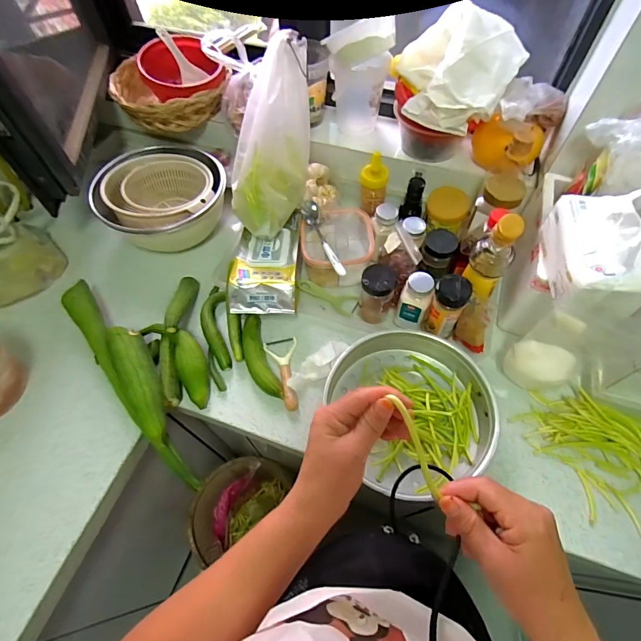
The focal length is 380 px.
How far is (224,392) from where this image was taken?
0.652m

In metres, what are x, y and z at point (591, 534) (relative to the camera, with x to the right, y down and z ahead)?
(0.381, 0.302, 0.532)

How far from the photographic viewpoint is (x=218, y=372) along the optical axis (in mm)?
667

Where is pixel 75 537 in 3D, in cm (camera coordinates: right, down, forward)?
(-35.4, 31.4, 54.7)

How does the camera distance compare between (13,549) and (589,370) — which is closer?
(13,549)

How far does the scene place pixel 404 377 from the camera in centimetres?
65.8

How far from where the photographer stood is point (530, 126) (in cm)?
70.4

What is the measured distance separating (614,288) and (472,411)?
26.6 centimetres

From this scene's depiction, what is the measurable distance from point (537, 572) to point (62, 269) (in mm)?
932

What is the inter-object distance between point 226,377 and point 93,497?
0.857ft

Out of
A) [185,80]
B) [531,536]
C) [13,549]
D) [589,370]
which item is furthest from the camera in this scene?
[185,80]

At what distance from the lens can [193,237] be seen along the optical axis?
823mm

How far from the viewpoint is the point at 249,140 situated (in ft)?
2.083

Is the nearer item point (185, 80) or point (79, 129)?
point (79, 129)

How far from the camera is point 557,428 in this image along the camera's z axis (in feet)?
1.961

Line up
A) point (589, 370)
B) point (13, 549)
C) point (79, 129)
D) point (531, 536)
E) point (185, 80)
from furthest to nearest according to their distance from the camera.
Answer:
point (185, 80) > point (79, 129) > point (589, 370) > point (13, 549) > point (531, 536)

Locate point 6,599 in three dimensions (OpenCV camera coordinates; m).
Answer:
(-0.418, 0.371, 0.503)

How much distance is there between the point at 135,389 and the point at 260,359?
19.8 centimetres

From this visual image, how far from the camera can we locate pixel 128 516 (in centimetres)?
69.6

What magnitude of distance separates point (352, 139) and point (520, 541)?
826 mm

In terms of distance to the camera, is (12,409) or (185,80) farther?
(185,80)

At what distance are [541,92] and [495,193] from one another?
225 mm

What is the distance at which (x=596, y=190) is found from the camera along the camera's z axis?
1.977 feet
